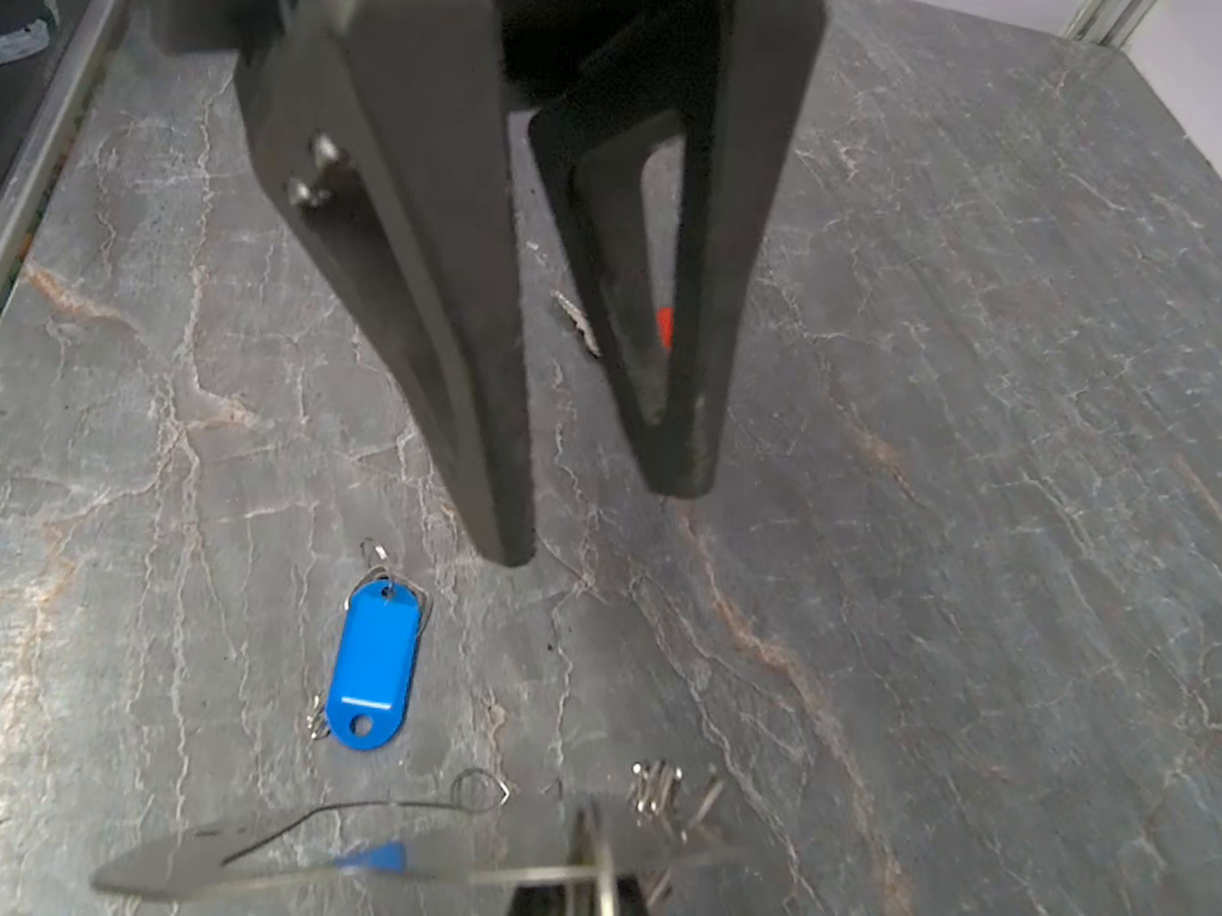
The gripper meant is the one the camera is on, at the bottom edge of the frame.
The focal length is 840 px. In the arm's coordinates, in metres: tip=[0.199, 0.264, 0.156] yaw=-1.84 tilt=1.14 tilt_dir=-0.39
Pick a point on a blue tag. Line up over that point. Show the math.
Blue tag: at (386, 604)
Going straight down, the gripper lands at: (558, 906)
Error right in the image ≈ -0.019 m
Error up in the image ≈ 0.103 m
Image right, in the arm's axes = (cos(yaw), sin(yaw)) = (cos(-1.84), sin(-1.84)) = (-0.266, -0.964)
Image up, in the arm's axes = (-sin(yaw), cos(yaw)) = (0.964, -0.266)
Move = error right × image right + error up × image up = -0.019 × (-0.266, -0.964) + 0.103 × (0.964, -0.266) = (0.104, -0.009) m
Goal = tip + move = (0.199, 0.264) + (0.104, -0.009) = (0.303, 0.255) m
Distance to move = √(0.104² + (-0.009)²) = 0.104 m
Lined up before moving (within 0.02 m)? 0.104 ≥ 0.02, so no
